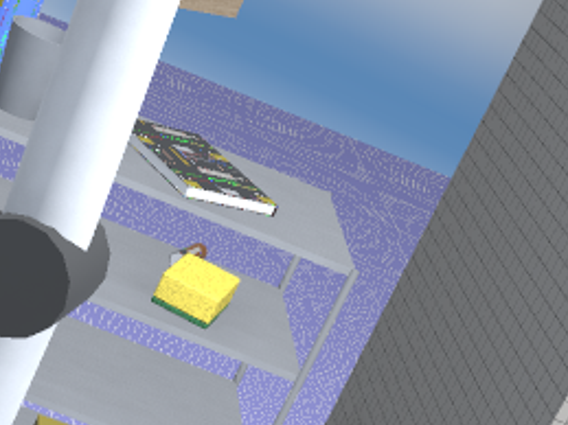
Please report the distance between the lens and the spot at 459,303. A rough figure will do. -> 244 centimeters
Find the depth of the spot at 433,281. A rough figure will do. -> 256 centimeters
Which is the closer of the two, the spot at 121,399 or the spot at 95,228? -> the spot at 95,228
What's the distance from my viewpoint to the spot at 101,5? A rough figure will do. -> 95 centimeters
From this vantage point, how far off is the spot at 9,399? A rough figure will do. -> 102 centimeters
What's the depth of the spot at 126,79 in this frame? A rough figure will do. -> 96 centimeters
If you measured straight from the spot at 433,281 to the spot at 101,5 with a ruler, what would you get? A rough figure will do. -> 165 centimeters
